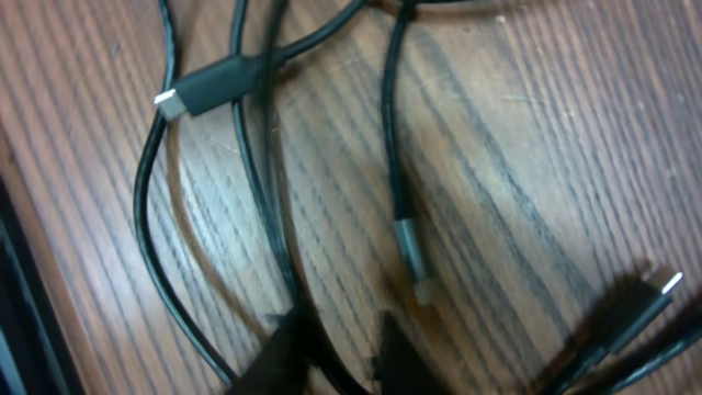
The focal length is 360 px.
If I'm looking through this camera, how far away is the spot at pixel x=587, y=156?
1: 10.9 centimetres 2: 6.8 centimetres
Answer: 1
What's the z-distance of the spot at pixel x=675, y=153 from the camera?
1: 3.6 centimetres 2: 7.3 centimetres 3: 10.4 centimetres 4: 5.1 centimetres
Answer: 3
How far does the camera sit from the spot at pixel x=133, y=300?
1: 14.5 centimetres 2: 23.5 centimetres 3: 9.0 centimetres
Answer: 1
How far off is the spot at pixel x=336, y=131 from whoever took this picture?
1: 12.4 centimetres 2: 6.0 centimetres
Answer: 1
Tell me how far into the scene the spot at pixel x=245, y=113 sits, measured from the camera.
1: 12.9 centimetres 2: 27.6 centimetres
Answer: 1
